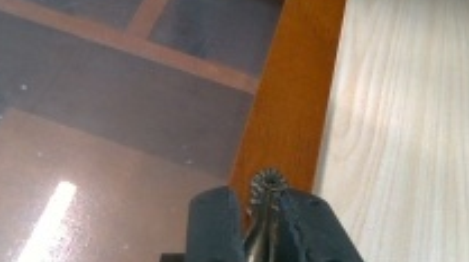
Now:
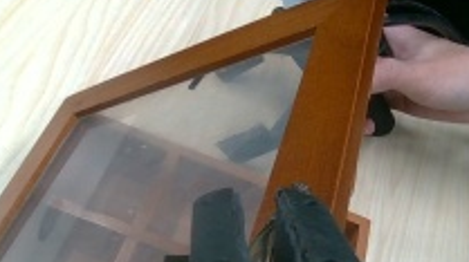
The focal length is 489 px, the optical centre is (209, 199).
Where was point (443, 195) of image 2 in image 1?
[437, 17]
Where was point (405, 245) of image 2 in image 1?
[390, 69]
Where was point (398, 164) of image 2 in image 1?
out of view
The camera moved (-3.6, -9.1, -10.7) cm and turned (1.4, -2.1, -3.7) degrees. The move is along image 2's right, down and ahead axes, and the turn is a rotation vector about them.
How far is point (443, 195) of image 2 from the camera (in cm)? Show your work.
Match in image 1: (437, 17)
Lens distortion: small
Corrected for the turn = (437, 17) rotated by (-1.4, 2.1, 3.7) degrees = (468, 43)
Shift in y = 43 - 195 = -152 px
Pixels from centre = 43 - 199 = -156 px
Depth = (focal length * move down - pixels from centre * move ahead) / shift = (489 * (-9.1) - (-156) * (-10.7)) / (-152) = (-4449.9 - 1669.2) / (-152) = -6119.1 / (-152) = 40.3 cm
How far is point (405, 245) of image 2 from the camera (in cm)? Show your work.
Match in image 1: (390, 69)
Lens distortion: small
Corrected for the turn = (390, 69) rotated by (-1.4, 2.1, 3.7) degrees = (417, 92)
Shift in y = 92 - 245 = -153 px
Pixels from centre = 92 - 199 = -107 px
Depth = (focal length * move down - pixels from centre * move ahead) / shift = (489 * (-9.1) - (-107) * (-10.7)) / (-153) = (-4449.9 - 1144.9) / (-153) = -5594.8 / (-153) = 36.6 cm
